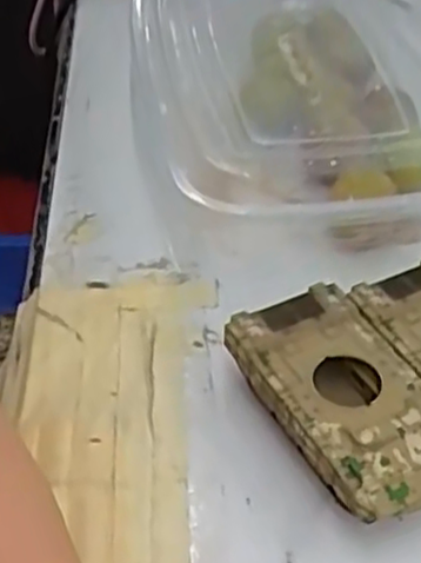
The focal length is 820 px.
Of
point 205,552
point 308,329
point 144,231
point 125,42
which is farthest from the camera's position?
point 125,42

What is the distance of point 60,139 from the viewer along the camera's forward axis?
1.452 ft

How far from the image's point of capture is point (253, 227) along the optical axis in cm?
37.0

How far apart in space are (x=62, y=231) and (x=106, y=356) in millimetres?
84

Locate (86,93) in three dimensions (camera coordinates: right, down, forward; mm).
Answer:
(-67, -101, 467)

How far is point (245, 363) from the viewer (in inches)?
11.91

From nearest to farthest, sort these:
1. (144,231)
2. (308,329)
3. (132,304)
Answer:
(308,329) → (132,304) → (144,231)

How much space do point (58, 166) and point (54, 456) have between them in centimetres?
18.8

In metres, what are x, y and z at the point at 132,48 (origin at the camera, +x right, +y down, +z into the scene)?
(-0.042, -0.127, 0.472)

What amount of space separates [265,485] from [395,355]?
0.069 meters

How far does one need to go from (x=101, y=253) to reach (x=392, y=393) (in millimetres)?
153

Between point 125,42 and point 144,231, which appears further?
point 125,42

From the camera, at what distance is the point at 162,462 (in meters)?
0.289

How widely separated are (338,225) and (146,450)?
0.130 metres

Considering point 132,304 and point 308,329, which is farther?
point 132,304

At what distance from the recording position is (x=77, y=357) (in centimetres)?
32.1

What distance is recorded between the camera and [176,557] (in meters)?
0.260

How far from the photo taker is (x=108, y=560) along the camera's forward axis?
9.94 inches

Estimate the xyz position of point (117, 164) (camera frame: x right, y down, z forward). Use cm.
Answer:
(-4.7, -5.8, 42.4)

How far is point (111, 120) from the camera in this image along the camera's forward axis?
1.494ft

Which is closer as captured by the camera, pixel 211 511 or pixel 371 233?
pixel 211 511

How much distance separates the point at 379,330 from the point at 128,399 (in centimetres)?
9.9

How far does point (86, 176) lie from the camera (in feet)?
1.375
